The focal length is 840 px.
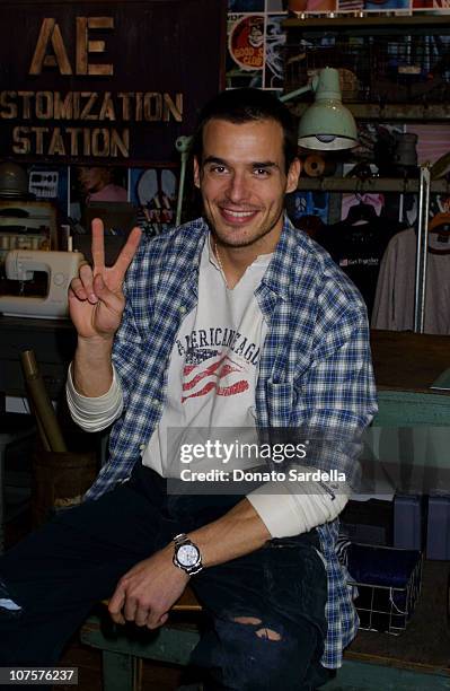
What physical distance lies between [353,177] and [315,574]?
3.06m

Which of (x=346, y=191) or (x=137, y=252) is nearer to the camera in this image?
(x=137, y=252)

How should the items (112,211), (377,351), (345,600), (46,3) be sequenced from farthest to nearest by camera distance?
(46,3), (112,211), (377,351), (345,600)

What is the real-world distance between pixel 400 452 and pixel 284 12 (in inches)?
104

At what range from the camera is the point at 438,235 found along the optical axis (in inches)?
179

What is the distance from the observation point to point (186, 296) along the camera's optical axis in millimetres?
2102

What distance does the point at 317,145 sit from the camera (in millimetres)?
3555

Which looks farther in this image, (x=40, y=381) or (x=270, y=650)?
(x=40, y=381)

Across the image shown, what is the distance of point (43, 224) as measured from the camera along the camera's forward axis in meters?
4.67

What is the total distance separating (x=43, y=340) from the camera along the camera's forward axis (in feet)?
11.7

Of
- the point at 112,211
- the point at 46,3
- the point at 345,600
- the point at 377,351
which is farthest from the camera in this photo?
the point at 46,3

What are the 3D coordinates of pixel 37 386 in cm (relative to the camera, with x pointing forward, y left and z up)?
(338, 75, -17)

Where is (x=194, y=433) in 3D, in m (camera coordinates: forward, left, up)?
(1.99, 0.07, -0.21)

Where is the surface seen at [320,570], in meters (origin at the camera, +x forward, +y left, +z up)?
(1.83, -0.21, -0.49)

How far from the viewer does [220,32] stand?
16.2ft

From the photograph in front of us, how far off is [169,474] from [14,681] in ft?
1.87

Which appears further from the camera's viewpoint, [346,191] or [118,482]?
[346,191]

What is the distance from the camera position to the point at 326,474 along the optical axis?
177 cm

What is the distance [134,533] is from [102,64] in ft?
12.8

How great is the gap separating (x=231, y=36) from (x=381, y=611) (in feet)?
12.3

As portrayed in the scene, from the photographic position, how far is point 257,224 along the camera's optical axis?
6.59ft

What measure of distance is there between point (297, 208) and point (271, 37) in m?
1.00

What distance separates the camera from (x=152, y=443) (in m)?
2.07
